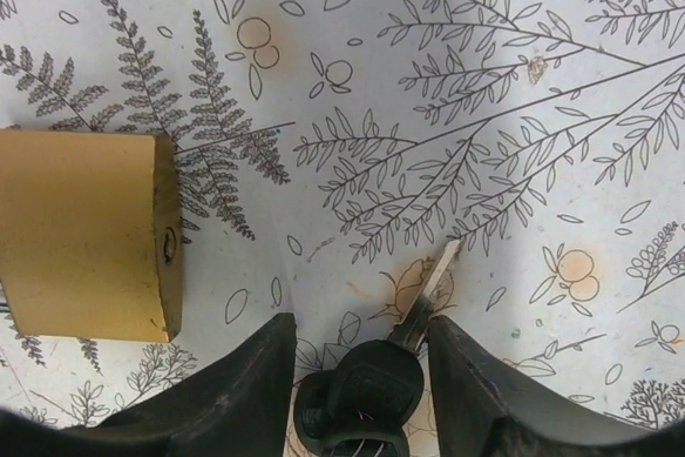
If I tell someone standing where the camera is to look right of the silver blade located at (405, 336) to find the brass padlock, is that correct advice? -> no
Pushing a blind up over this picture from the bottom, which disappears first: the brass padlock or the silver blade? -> the silver blade
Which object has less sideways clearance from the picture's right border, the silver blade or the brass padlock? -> the silver blade
